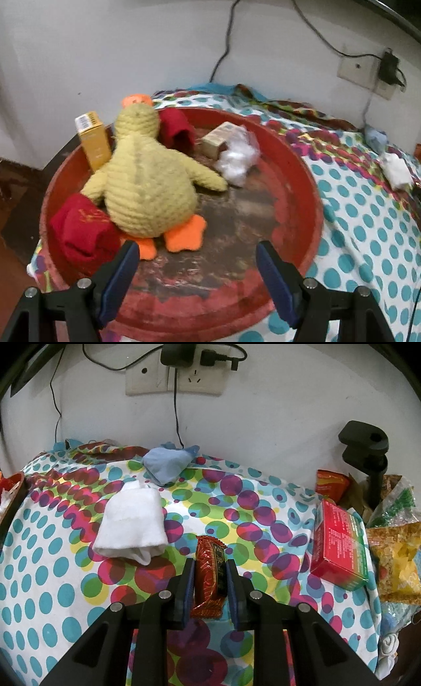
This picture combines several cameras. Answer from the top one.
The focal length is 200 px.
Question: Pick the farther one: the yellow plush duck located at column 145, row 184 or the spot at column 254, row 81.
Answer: The spot at column 254, row 81.

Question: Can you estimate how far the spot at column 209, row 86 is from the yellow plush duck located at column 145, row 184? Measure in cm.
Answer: My estimate is 35.9cm.

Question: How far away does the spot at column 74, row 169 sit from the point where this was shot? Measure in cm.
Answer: It's 24.0cm away.

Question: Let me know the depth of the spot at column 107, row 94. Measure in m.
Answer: Maybe 0.534m.

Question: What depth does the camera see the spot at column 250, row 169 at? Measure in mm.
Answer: Around 282mm.

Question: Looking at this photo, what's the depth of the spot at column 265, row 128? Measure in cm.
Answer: Its depth is about 29.3cm.

